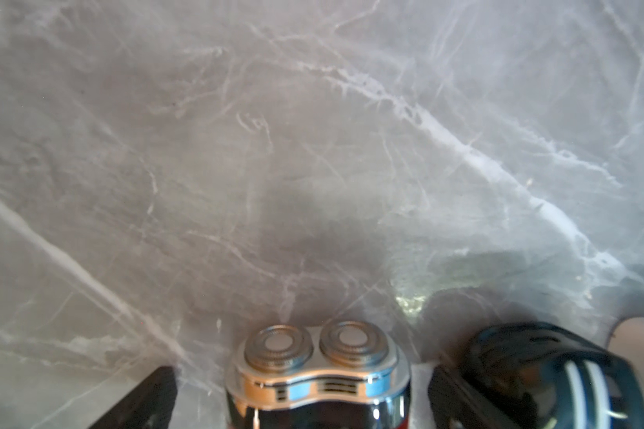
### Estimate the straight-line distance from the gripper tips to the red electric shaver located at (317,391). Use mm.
Something like 28 mm.

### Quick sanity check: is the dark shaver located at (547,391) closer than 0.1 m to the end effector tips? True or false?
True

